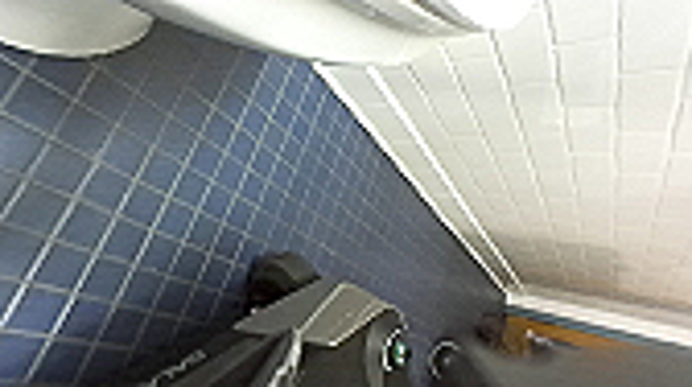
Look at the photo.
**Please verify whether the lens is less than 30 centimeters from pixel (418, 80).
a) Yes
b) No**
b

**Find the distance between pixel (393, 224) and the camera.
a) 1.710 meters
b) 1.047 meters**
b

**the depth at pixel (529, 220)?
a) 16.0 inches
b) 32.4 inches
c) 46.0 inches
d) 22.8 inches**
c

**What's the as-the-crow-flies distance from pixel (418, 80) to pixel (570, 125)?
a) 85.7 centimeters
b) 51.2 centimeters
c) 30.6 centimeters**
c

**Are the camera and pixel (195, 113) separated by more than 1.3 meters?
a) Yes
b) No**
b

